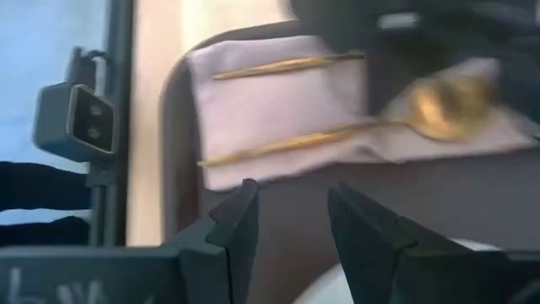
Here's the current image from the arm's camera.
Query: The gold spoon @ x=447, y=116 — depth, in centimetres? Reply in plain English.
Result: The depth at the gold spoon @ x=447, y=116 is 19.3cm.
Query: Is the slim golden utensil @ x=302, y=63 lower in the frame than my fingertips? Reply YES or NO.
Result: NO.
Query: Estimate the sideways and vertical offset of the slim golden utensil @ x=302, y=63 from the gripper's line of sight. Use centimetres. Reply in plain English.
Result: Aiming the tool tip at the slim golden utensil @ x=302, y=63 without moving forward requires 1.5cm right and 4.5cm up.
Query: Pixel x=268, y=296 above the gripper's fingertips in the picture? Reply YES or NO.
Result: NO.
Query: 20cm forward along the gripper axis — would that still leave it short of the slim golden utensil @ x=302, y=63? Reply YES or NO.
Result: NO.
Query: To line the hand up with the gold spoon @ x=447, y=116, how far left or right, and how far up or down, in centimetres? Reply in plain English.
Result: The in-plane displacement between the gripper axis and the gold spoon @ x=447, y=116 amounts to 11.6cm right and 1.1cm up.
